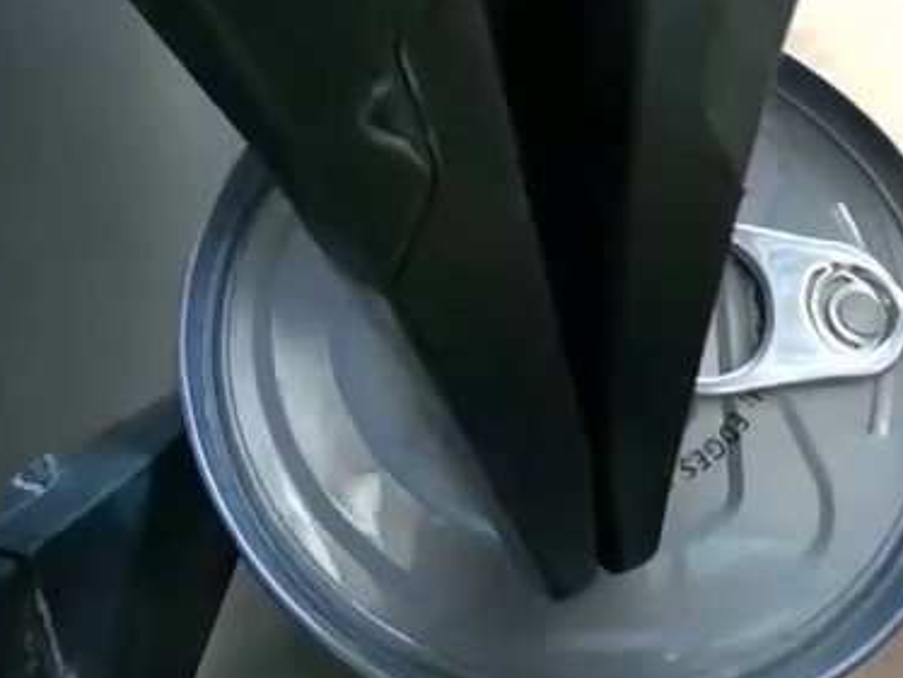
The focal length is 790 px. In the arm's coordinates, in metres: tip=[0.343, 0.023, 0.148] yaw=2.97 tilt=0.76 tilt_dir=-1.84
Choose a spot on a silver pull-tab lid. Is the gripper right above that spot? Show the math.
Silver pull-tab lid: pixel (836, 305)
Going straight down, the gripper lands at: (582, 405)
Offset right in the picture: about 0.022 m
Offset up in the picture: about 0.005 m
Picture right, in the arm's axes = (cos(yaw), sin(yaw)) = (cos(2.97), sin(2.97)) = (-0.985, 0.171)
Picture up, in the arm's axes = (-sin(yaw), cos(yaw)) = (-0.171, -0.985)
Move = offset right * picture right + offset up * picture up = 0.022 * (-0.985, 0.171) + 0.005 * (-0.171, -0.985) = (-0.023, -0.001) m
Goal = tip + move = (0.343, 0.023) + (-0.023, -0.001) = (0.320, 0.022) m
Distance to move = sqrt((-0.023)^2 + (-0.001)^2) = 0.023 m
Lined up (within 0.02 m)? 0.023 >= 0.02, so no
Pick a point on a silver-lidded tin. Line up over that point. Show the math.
Silver-lidded tin: pixel (826, 474)
Going straight down, the gripper lands at: (582, 405)
Offset right in the picture: about 0.020 m
Offset up in the picture: about -0.013 m
Picture right, in the arm's axes = (cos(yaw), sin(yaw)) = (cos(2.97), sin(2.97)) = (-0.985, 0.171)
Picture up, in the arm's axes = (-sin(yaw), cos(yaw)) = (-0.171, -0.985)
Move = offset right * picture right + offset up * picture up = 0.020 * (-0.985, 0.171) + (-0.013) * (-0.171, -0.985) = (-0.017, 0.016) m
Goal = tip + move = (0.343, 0.023) + (-0.017, 0.016) = (0.326, 0.039) m
Distance to move = sqrt((-0.017)^2 + 0.016^2) = 0.023 m
Already lined up (within 0.02 m)? 0.023 >= 0.02, so no
